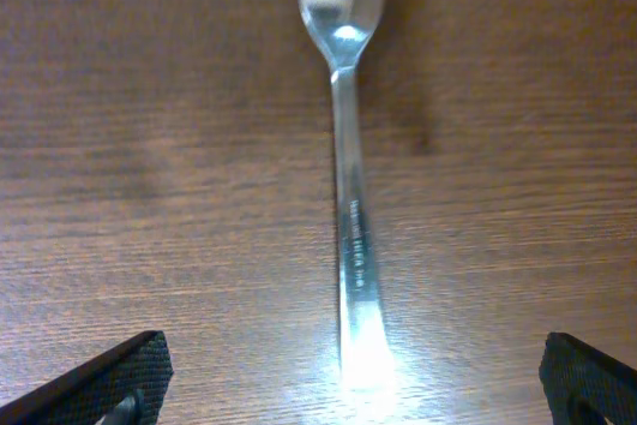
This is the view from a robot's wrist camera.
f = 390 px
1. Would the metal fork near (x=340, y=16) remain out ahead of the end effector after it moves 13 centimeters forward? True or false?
false
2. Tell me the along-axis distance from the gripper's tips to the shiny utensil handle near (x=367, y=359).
0.042 meters
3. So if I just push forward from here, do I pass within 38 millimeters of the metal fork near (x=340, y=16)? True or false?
false
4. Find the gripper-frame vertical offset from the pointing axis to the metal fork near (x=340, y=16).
0.075 meters up
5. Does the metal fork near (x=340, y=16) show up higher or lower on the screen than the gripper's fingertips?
higher
